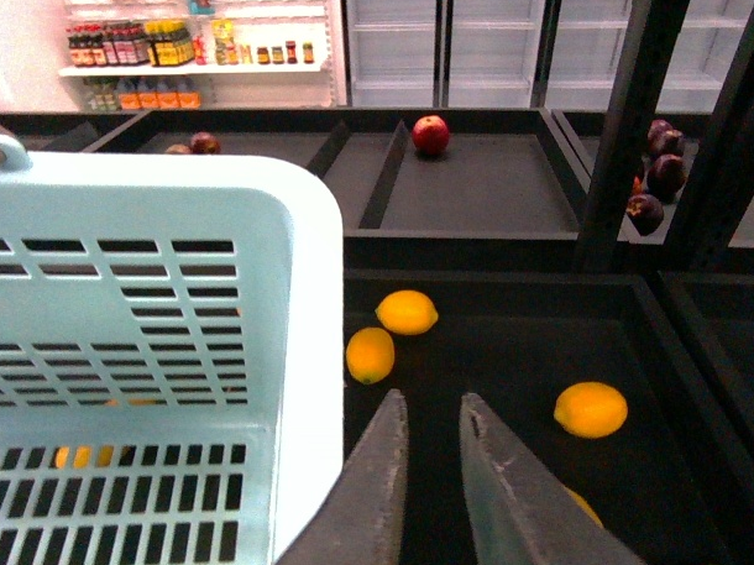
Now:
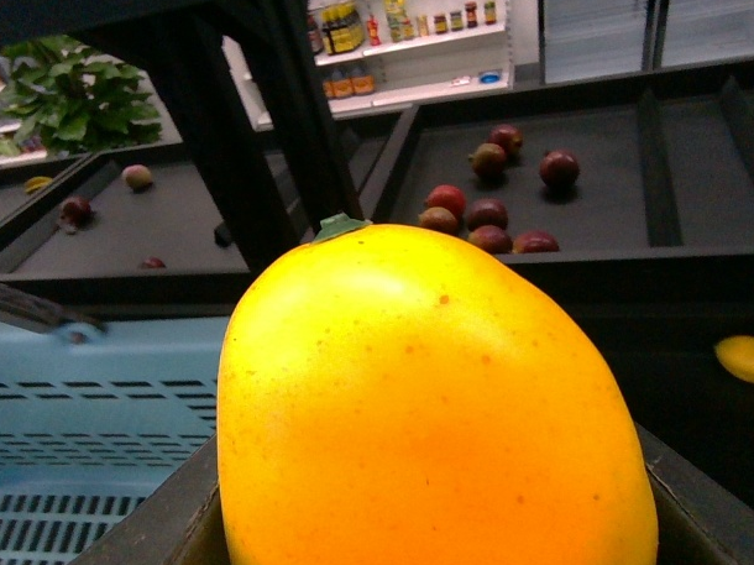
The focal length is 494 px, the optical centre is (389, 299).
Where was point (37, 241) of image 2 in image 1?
out of view
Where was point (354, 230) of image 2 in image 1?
moved
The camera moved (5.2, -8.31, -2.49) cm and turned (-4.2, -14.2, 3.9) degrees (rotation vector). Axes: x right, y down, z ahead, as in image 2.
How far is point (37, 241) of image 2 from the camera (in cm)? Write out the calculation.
Match in image 1: out of view, so can't triangulate
Estimated depth ~ 134.7 cm
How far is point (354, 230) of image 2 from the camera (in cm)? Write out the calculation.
Match in image 1: it moved, so can't triangulate
Estimated depth ~ 7.8 cm
